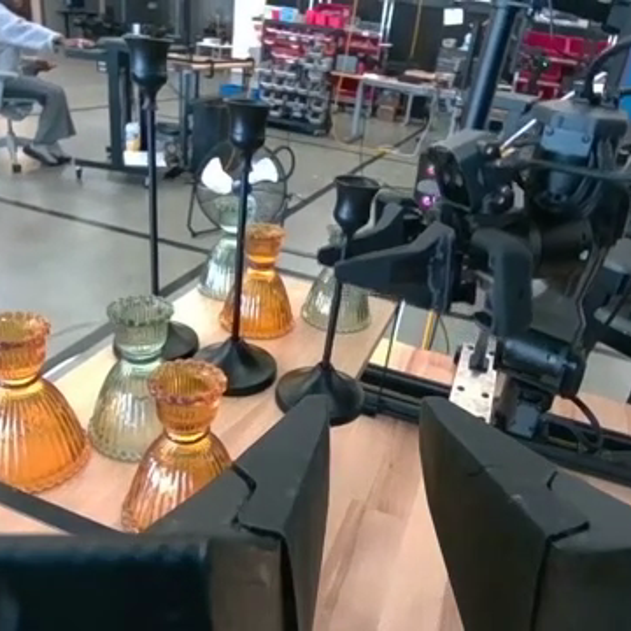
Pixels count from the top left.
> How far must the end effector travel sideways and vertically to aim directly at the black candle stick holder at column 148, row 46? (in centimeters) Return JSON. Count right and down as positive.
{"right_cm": -12.7, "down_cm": -9.8}
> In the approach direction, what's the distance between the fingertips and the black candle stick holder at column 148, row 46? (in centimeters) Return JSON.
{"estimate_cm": 31.1}
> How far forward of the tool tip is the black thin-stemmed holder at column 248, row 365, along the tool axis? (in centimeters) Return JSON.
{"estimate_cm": 31.0}
